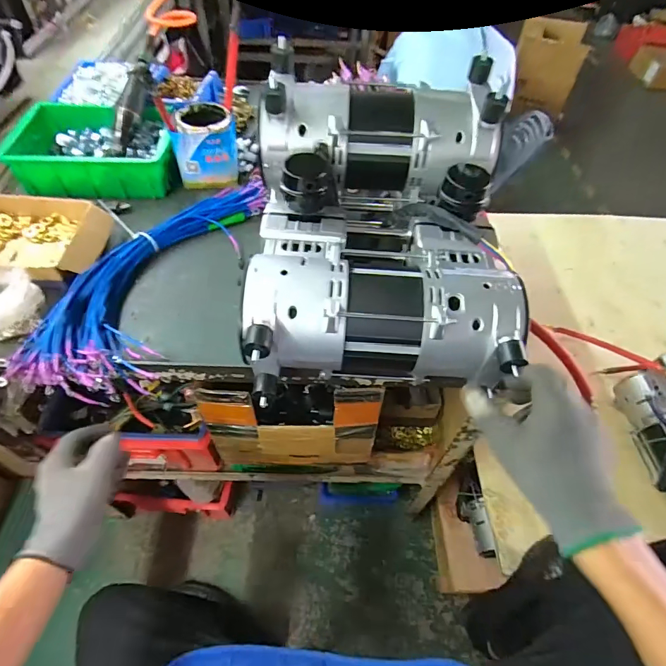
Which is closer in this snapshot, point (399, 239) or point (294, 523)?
point (399, 239)

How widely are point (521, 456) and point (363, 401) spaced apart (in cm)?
27.3

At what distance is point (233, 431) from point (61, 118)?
0.632 metres

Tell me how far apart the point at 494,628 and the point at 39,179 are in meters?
1.032

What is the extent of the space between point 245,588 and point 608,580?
0.942m

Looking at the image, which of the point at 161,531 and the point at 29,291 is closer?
the point at 29,291

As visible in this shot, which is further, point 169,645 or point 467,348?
point 169,645

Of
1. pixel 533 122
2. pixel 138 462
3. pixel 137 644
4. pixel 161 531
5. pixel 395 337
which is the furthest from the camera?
pixel 533 122

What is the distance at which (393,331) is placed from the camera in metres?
0.424

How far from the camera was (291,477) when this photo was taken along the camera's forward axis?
81.9cm

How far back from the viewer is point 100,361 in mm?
485

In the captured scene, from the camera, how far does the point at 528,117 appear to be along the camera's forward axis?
1.486m

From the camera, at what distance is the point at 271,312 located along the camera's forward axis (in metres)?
0.416

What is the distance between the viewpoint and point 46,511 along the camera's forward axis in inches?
15.69

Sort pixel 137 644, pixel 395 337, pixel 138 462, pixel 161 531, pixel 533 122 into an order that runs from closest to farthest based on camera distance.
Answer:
pixel 395 337 < pixel 137 644 < pixel 138 462 < pixel 161 531 < pixel 533 122

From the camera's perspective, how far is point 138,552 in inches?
40.59

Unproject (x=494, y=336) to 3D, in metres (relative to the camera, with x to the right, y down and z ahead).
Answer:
(0.164, 0.004, 0.419)

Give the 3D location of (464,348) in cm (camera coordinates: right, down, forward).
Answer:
(13.9, 1.6, 43.7)

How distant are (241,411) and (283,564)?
26.07 inches

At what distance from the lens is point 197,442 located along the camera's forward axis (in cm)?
71.6

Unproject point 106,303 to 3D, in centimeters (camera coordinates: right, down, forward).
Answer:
(-30.2, -4.0, 55.2)

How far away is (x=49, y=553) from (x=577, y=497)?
45.6cm

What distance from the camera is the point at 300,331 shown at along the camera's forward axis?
0.419 meters
